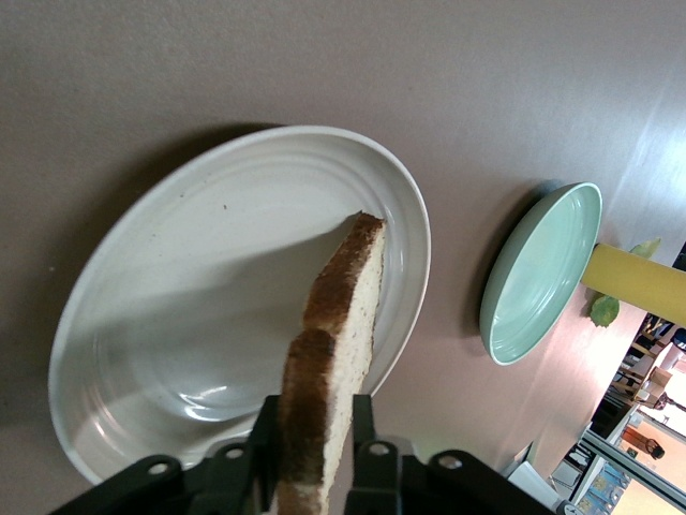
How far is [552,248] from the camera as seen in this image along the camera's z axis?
45.0 centimetres

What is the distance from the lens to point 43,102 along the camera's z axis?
12.9 centimetres

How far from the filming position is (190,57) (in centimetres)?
15.1

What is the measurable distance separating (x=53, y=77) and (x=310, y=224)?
116mm

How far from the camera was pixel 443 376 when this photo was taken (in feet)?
1.346

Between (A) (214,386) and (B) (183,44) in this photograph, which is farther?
(A) (214,386)

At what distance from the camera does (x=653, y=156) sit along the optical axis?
0.580 metres

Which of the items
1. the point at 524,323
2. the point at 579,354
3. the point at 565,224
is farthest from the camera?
the point at 579,354

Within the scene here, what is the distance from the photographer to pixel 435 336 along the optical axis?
0.366 metres

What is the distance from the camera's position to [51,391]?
0.141 m

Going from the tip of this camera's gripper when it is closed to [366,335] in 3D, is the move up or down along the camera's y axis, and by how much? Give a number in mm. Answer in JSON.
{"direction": "up", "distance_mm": 28}

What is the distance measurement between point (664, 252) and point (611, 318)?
37.4 centimetres

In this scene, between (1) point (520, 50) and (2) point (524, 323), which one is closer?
(1) point (520, 50)

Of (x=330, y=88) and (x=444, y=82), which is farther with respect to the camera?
(x=444, y=82)

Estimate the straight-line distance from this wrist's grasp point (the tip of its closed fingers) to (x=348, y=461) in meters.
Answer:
0.220

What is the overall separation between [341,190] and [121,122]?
10.3cm

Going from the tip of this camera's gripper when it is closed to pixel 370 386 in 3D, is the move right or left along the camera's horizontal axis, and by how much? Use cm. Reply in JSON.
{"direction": "right", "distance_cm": 2.7}

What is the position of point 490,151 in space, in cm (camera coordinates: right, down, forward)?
(10.6, -8.1, 30.4)

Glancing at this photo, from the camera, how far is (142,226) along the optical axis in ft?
0.491

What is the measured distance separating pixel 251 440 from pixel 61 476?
0.396 feet

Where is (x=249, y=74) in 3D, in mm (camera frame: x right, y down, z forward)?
(-39, -76, 167)

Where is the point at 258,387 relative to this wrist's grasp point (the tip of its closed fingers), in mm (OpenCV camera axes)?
(-36, 4, 56)

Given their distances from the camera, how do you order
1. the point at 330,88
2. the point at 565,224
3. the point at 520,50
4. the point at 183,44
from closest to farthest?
the point at 183,44, the point at 330,88, the point at 520,50, the point at 565,224

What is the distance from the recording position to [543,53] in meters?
0.299

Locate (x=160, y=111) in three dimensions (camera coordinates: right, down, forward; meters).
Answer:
(-0.068, -0.055, 0.151)

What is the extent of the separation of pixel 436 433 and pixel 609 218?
37.3 centimetres

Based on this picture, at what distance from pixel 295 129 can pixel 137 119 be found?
57 millimetres
